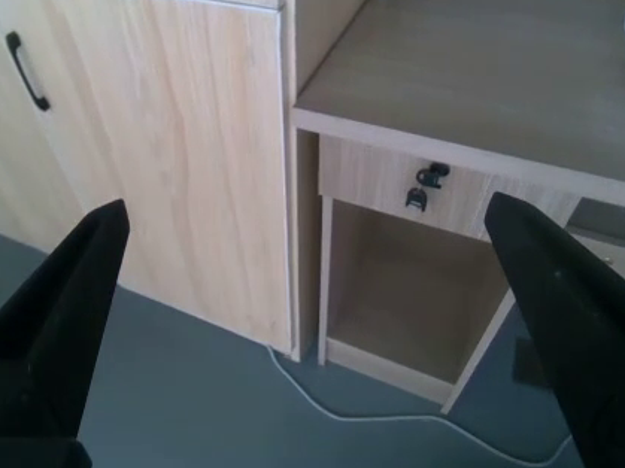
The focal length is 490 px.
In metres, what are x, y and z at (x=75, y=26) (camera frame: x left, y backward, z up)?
(0.295, -0.583, 0.259)

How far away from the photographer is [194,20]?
523 mm

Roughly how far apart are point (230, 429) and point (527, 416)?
0.609 meters

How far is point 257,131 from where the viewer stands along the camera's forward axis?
61.1cm

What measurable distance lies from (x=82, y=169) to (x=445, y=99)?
0.594m

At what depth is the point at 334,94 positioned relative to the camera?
0.583 m

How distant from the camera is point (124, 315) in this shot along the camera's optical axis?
1.144 meters

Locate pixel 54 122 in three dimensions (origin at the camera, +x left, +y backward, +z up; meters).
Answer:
(0.410, -0.743, 0.177)

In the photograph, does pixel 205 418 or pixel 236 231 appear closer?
pixel 236 231

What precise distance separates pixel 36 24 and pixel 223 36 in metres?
0.278

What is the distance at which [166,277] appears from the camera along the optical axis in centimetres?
98.9

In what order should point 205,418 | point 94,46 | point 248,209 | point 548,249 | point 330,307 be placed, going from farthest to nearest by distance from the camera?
point 205,418
point 330,307
point 248,209
point 94,46
point 548,249

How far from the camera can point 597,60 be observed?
0.630m

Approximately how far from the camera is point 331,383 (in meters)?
1.071

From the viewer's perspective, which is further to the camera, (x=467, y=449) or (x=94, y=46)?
(x=467, y=449)

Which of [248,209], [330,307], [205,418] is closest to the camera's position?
[248,209]

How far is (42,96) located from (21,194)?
1.154ft

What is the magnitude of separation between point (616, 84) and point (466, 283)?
1.835 feet

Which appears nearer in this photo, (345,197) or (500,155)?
(500,155)

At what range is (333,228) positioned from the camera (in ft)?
2.464

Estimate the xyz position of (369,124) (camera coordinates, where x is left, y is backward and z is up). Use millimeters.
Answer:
(-61, -549, 119)

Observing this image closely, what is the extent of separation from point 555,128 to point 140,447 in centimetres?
91.7

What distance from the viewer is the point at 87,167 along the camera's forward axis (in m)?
0.801
